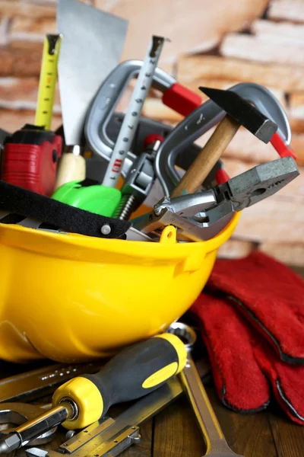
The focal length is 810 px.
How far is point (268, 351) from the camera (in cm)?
64.0
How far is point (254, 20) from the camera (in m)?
0.912
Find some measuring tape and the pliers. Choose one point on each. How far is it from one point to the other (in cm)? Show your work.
Measuring tape: at (133, 112), depth ~ 66.0 cm
Pliers: at (217, 202), depth ~ 56.1 cm
Gap across the image ~ 9.8 cm
Depth gap = 66.0 - 56.1 = 9.9 cm
Total distance = sqrt(gap across the image**2 + depth gap**2) = sqrt(9.8**2 + 9.9**2) = 13.9 cm
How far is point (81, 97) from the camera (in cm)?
66.9
